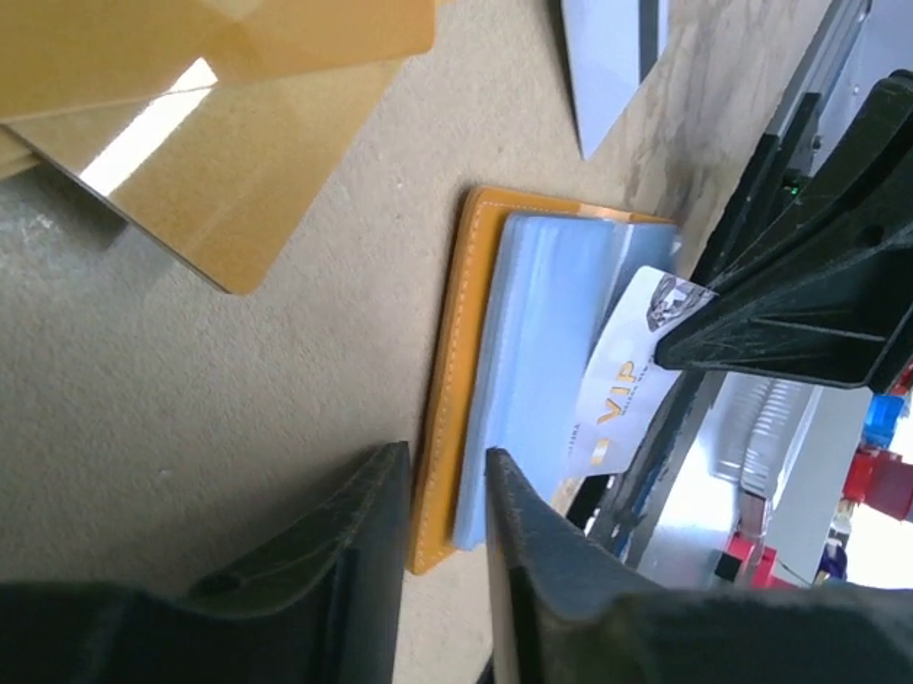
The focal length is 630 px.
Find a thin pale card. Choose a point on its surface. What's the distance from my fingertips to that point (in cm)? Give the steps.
Where the fingertips would meet: pixel (444, 457), depth ≈ 14.8 cm
Thin pale card: pixel (625, 386), depth ≈ 24.0 cm
Ahead = object depth − fingertip depth = 24.0 − 14.8 = 9.2 cm
Right of the fingertips ≈ 6.4 cm
Down from the fingertips ≈ -1.2 cm
Total distance = √(ahead² + right² + down²) = √(9.2² + 6.4² + (-1.2)²) = 11.3 cm
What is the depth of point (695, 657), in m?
0.031
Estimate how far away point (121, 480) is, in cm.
9.6
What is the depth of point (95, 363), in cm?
8.7
